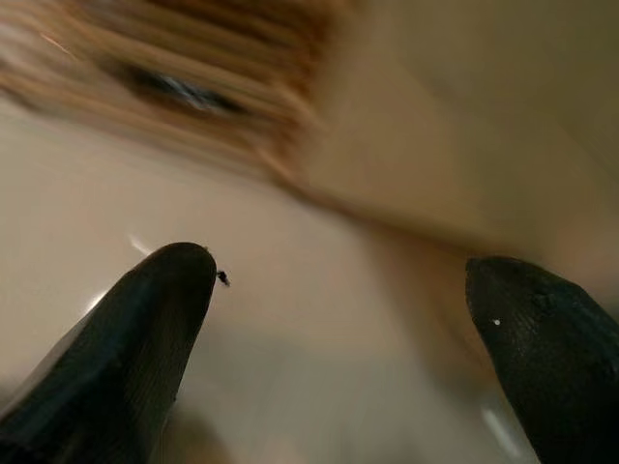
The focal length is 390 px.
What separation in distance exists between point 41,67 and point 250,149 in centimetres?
48.8

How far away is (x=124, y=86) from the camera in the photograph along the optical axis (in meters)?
0.866

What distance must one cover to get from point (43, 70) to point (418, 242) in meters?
0.917

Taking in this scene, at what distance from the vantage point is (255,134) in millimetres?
883

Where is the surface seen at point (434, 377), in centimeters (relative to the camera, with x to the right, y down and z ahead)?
(26.2, 31.6, 82.5)

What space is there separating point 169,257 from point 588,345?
0.251 ft

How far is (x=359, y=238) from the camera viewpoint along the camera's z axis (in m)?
0.874

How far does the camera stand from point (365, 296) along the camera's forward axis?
2.756 feet

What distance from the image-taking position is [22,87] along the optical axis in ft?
2.937

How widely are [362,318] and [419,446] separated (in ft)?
0.918

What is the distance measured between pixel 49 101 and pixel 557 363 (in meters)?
1.102

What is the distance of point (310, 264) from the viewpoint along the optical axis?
84.1 cm

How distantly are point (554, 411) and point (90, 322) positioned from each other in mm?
80

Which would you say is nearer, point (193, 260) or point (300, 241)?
point (193, 260)

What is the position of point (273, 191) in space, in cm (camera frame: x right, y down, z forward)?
(-8.2, -7.9, 87.4)

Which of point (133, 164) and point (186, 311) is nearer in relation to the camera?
point (186, 311)

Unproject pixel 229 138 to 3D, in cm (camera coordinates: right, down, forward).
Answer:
(-18.5, -20.4, 90.1)

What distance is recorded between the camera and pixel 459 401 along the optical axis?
2.692 feet

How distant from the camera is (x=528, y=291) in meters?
0.074

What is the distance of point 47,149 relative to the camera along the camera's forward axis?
0.859m
